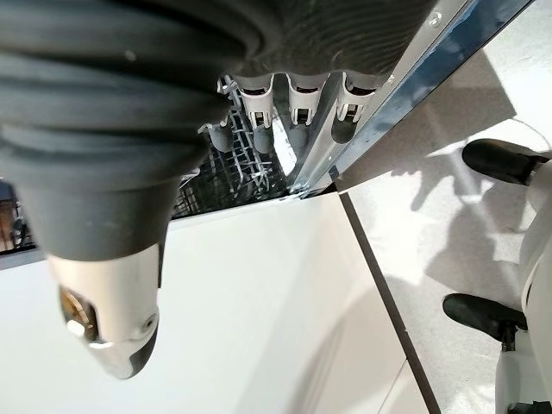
What's the depth of pixel x=466, y=398 in this frame? Roughly is fine. Reply in plain English.
Answer:
It's roughly 68 centimetres from the lens.
What's the distance from my viewpoint to pixel x=530, y=213? Roughly is fine. Reply in plain English.
Answer:
It's 53 centimetres away.
How far is pixel x=357, y=210 from me, looking through this camera? Roughly is fine. Reply in plain English.
Answer:
I'd say 78 centimetres.
Compute the depth of pixel x=484, y=175 in camera coordinates. Roughly is fine. Reply in plain English.
Answer:
It's 57 centimetres away.
Is the separation between pixel x=123, y=263 and the camera under 11 centimetres?
Answer:
yep
Depth of pixel x=526, y=177 from the viewer? Roughly is fine. Reply in plain English.
Answer:
I'd say 50 centimetres.
Less than 30 centimetres between the lens and pixel x=448, y=379?
Answer:
nope
